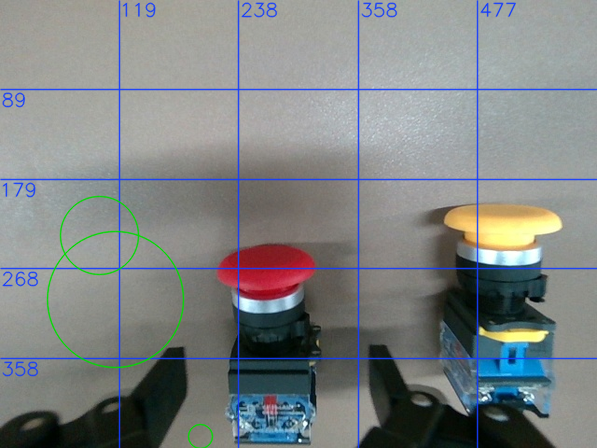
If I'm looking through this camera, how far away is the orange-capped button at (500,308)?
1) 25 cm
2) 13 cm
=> 2
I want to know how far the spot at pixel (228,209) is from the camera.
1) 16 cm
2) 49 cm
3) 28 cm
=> 1
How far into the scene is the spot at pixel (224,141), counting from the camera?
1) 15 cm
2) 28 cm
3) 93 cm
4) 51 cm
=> 1
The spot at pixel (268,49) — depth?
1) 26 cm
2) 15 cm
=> 2
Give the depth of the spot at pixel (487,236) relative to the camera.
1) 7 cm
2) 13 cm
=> 2
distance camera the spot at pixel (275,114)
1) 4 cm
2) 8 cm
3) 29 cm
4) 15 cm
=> 4
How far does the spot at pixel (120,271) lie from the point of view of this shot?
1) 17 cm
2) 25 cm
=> 1
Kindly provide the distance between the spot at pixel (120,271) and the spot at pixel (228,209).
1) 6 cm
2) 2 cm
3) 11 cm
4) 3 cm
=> 1
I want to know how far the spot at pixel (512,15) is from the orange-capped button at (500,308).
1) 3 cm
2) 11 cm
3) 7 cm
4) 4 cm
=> 2
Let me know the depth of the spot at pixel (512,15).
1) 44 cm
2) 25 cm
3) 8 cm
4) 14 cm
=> 4
